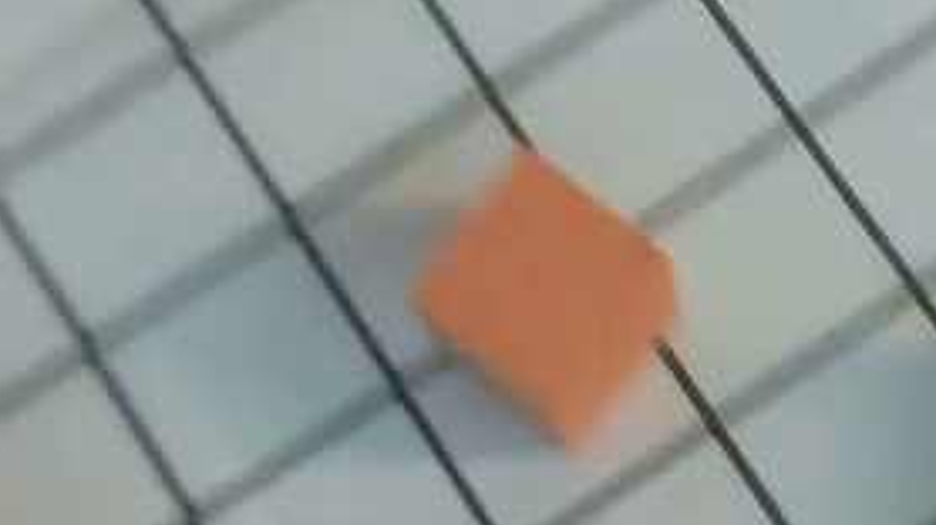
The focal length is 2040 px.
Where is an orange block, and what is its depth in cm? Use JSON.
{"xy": [547, 291], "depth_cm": 39.8}
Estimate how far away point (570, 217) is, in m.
0.401
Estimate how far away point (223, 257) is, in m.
0.444
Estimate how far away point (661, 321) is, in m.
0.398
